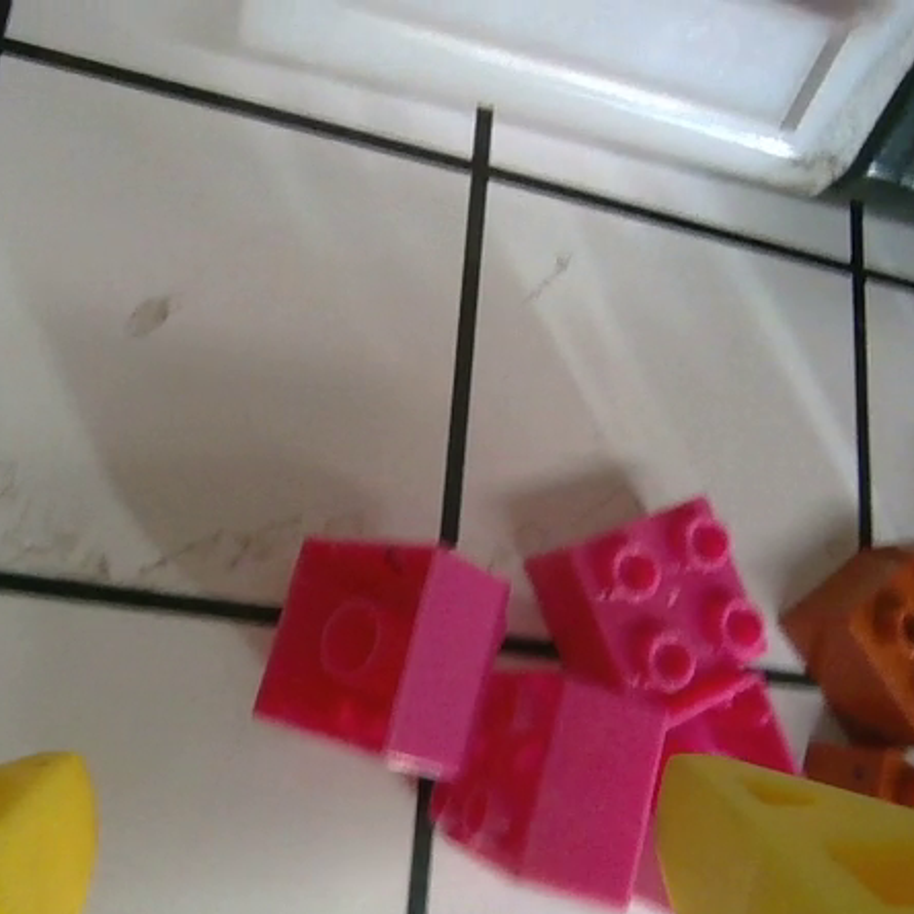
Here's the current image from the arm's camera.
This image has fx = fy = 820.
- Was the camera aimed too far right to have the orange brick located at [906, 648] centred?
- no
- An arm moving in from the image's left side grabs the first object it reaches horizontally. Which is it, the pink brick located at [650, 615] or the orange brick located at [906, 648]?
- the pink brick
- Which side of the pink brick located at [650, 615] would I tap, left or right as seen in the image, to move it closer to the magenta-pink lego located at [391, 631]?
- right
